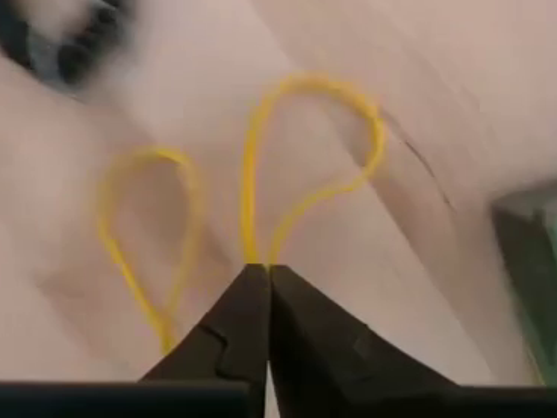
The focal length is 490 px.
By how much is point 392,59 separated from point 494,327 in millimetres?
79

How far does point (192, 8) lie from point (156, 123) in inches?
1.24

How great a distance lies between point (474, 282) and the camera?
0.461 ft

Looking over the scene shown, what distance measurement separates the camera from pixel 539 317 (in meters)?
0.131

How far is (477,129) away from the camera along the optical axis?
0.442 ft

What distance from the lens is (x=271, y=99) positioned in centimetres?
13.0

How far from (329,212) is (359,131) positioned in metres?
0.023

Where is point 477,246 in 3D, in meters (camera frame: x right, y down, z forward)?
(0.054, 0.010, 0.139)

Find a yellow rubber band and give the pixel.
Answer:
(308,152)

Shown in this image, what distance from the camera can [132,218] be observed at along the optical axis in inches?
5.20

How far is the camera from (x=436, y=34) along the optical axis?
131 millimetres

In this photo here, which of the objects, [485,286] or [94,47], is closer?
[94,47]

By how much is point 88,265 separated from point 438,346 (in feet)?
0.330

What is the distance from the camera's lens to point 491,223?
138 mm

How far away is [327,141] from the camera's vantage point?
13.3 cm

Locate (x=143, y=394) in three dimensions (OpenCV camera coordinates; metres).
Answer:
(-0.010, 0.013, 0.034)
